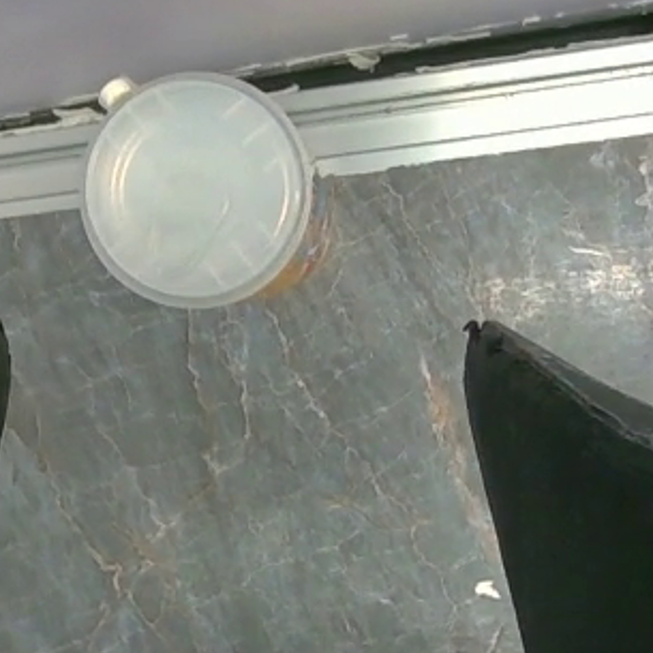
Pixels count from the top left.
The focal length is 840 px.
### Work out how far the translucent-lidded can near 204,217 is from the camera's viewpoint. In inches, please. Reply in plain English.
The translucent-lidded can near 204,217 has a depth from the camera of 9.1 inches.

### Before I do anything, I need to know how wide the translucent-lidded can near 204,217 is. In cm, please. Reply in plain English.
The real-world width of the translucent-lidded can near 204,217 is close to 6.5 centimeters.

